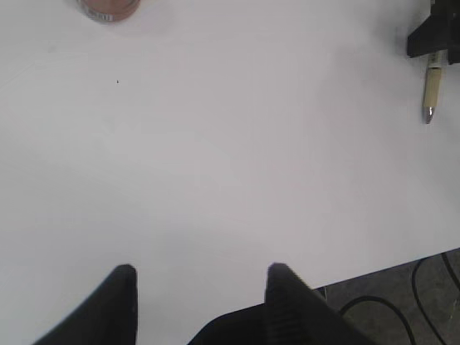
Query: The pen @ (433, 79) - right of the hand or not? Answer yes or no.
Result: Yes.
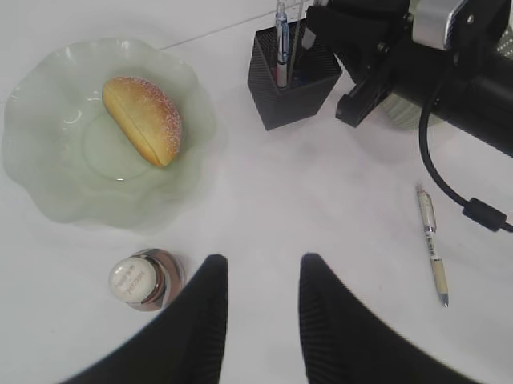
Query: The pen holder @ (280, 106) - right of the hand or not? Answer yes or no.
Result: Yes.
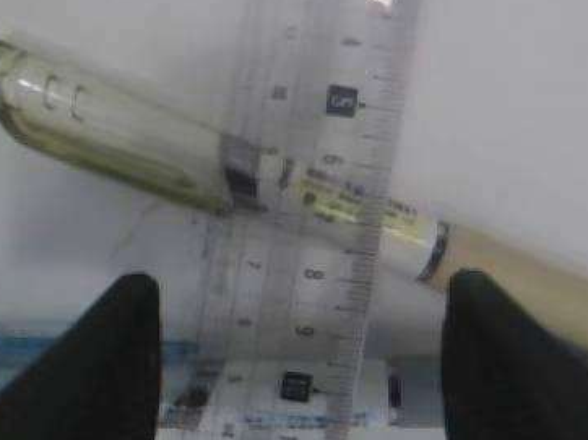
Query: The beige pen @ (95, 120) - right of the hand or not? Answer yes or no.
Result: No.
